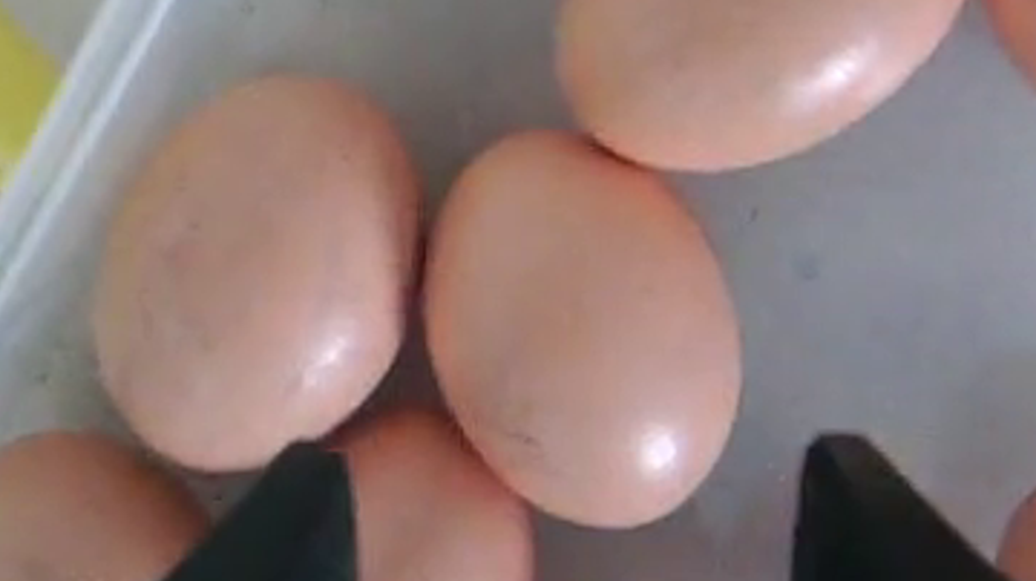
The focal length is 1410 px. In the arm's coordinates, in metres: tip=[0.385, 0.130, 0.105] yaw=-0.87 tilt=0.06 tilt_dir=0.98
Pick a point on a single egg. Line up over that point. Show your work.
Single egg: at (582, 329)
Where the gripper would land: (583, 286)
Offset right in the image ≈ 0.000 m
Offset up in the image ≈ -0.006 m
Image right, in the arm's axes = (cos(yaw), sin(yaw)) = (cos(-0.87), sin(-0.87)) = (0.645, -0.764)
Image up, in the arm's axes = (-sin(yaw), cos(yaw)) = (0.764, 0.645)
Move = offset right × image right + offset up × image up = 0.000 × (0.645, -0.764) + (-0.006) × (0.764, 0.645) = (-0.005, -0.004) m
New position = tip + move = (0.385, 0.130) + (-0.005, -0.004) = (0.380, 0.126) m
Length of the move = √((-0.005)² + (-0.004)²) = 0.006 m
Lined up to begin with (within 0.02 m)? 0.006 < 0.02, so yes
